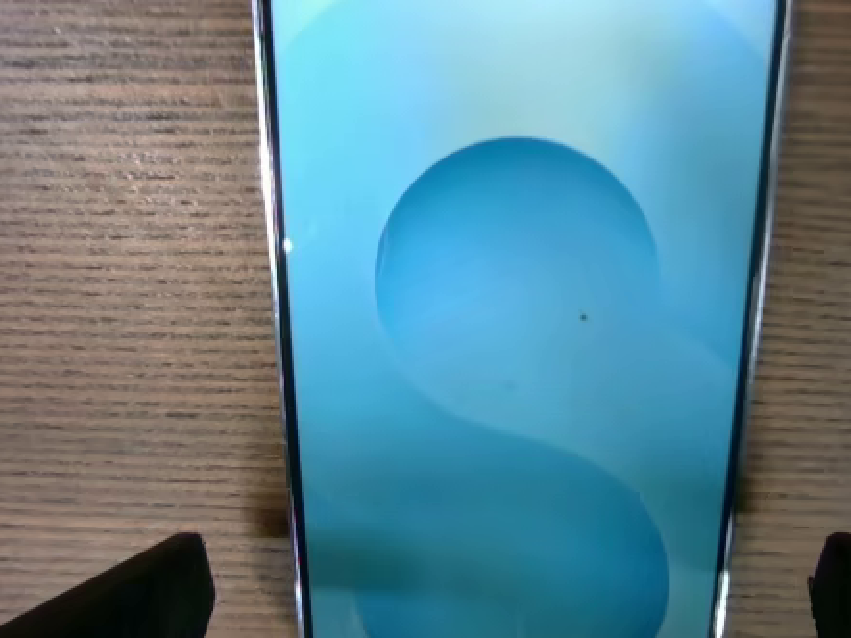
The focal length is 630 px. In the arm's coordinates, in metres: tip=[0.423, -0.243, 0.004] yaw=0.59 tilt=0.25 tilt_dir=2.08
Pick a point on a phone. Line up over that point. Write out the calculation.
Phone: pixel (519, 147)
Spot straight below the gripper: (511, 550)
Gap right in the image ≈ 0.000 m
Gap up in the image ≈ 0.061 m
Image right, in the arm's axes = (cos(yaw), sin(yaw)) = (cos(0.59), sin(0.59)) = (0.831, 0.556)
Image up, in the arm's axes = (-sin(yaw), cos(yaw)) = (-0.556, 0.831)
Move = gap right * image right + gap up * image up = 0.000 * (0.831, 0.556) + 0.061 * (-0.556, 0.831) = (-0.034, 0.051) m
Goal = tip + move = (0.423, -0.243) + (-0.034, 0.051) = (0.389, -0.192) m
Length of the move = sqrt((-0.034)^2 + 0.051^2) = 0.061 m
Lined up before moving (within 0.02 m)? 0.061 >= 0.02, so no
